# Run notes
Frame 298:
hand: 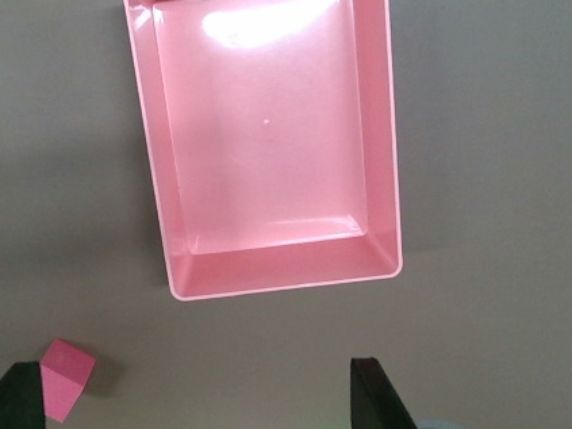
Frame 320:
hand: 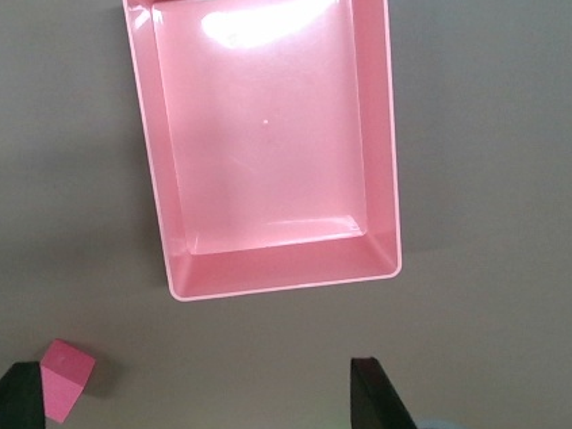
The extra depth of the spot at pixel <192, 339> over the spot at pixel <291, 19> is 0.112 m.
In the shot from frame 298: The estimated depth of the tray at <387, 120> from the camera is 0.517 m.
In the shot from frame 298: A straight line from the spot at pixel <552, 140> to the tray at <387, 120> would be 0.239 m long.
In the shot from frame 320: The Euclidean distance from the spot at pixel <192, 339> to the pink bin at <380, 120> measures 0.361 m.
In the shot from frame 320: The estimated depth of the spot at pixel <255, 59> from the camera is 0.573 m.
